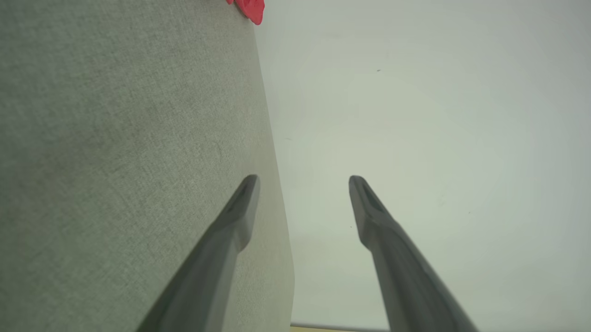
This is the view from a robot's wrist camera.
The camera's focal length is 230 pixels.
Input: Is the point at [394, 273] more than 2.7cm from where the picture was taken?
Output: yes
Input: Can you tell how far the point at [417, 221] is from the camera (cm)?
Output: 80.1cm, roughly.
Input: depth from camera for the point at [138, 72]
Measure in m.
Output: Looks like 0.133m.
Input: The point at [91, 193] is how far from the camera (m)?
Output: The camera is 0.110m from the point at [91, 193].
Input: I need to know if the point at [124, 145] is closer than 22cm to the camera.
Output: yes
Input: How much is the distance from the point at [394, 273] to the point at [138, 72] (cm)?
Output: 17.0cm or so.
